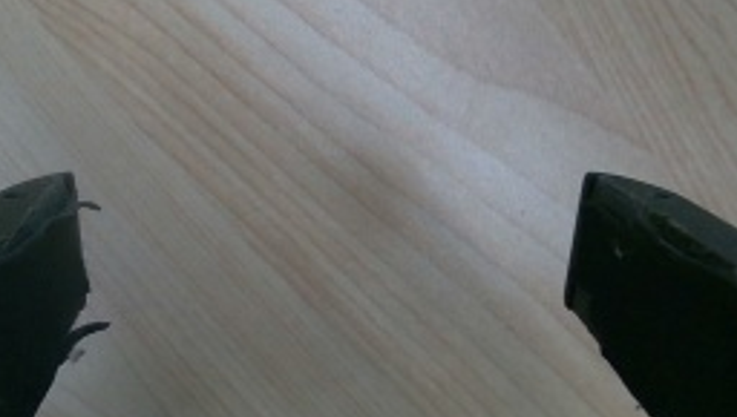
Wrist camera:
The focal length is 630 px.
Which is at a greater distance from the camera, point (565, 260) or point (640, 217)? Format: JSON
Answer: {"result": "point (565, 260)"}
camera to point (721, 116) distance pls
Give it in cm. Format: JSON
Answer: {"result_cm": 16.0}
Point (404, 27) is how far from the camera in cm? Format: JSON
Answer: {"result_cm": 14.0}
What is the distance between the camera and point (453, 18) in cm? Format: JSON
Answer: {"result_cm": 14.2}
